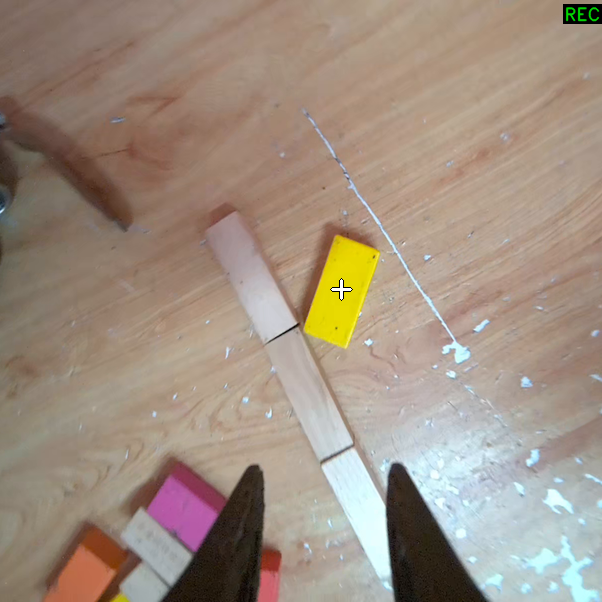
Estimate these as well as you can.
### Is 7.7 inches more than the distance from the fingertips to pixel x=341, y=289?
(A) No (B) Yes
B

